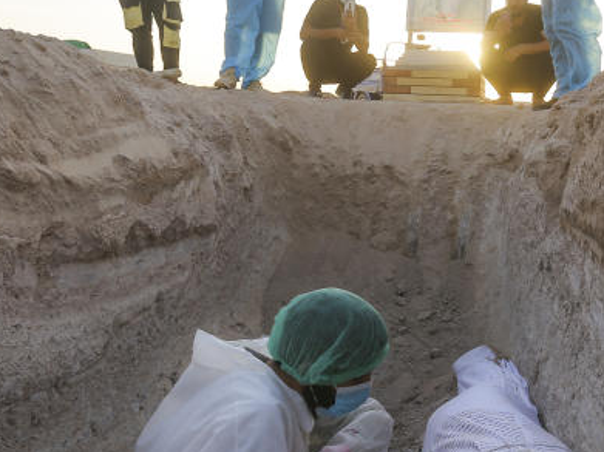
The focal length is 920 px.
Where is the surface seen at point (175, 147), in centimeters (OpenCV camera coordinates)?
(-56, -35, 423)

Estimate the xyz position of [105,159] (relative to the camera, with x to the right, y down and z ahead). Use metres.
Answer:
(-0.76, -0.25, 3.74)

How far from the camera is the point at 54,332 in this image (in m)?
3.25

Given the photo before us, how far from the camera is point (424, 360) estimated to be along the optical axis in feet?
14.7

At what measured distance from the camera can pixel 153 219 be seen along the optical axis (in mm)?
3920

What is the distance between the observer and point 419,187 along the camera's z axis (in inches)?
210

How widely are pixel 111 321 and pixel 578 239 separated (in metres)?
1.77

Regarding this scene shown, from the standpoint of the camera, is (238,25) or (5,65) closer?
(5,65)

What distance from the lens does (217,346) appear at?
8.61ft

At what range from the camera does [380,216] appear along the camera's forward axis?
533 centimetres

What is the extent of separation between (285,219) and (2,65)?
2119 mm

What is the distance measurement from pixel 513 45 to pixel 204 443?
5513 millimetres

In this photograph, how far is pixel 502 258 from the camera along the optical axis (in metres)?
4.45

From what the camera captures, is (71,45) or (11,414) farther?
(71,45)

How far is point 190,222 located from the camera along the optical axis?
4.24 m

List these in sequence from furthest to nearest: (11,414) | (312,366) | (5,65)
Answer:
(5,65) > (11,414) > (312,366)

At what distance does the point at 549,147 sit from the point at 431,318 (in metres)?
1.33

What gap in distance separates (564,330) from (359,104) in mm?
3177

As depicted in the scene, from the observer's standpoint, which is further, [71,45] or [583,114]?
[71,45]

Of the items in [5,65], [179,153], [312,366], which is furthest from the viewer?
[179,153]

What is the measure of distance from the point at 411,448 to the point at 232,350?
1.48 m

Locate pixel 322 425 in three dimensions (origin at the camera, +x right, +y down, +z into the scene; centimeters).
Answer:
(6, 57, 260)

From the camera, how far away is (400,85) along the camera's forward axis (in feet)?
27.2
